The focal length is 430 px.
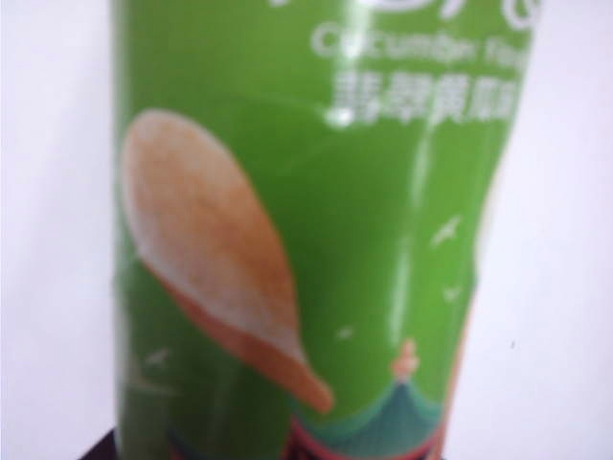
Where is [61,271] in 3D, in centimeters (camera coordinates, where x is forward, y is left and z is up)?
(17.1, 9.9, -1.6)

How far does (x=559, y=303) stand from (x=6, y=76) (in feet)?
0.80

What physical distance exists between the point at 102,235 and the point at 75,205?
0.048 feet

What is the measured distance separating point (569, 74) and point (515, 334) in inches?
4.52

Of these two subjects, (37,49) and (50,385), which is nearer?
(37,49)

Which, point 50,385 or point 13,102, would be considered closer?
point 13,102

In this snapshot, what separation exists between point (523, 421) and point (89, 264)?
211 millimetres

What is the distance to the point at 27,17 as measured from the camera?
14.9cm

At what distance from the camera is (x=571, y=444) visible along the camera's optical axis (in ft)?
0.73

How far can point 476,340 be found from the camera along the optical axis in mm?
200

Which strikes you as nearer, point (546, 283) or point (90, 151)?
point (90, 151)

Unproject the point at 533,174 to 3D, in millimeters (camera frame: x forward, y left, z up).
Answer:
(185, -92, 24)

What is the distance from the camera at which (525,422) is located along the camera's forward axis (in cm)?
21.4

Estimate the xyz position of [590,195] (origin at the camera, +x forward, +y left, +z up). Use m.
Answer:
(0.190, -0.120, 0.015)

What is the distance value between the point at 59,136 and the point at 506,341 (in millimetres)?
205

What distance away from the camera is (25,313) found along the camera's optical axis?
173 millimetres

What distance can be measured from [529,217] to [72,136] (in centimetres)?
18.6

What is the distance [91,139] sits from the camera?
161 millimetres

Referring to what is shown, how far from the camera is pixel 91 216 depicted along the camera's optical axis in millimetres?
168

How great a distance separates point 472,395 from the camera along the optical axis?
20.7cm

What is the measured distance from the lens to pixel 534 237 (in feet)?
0.63
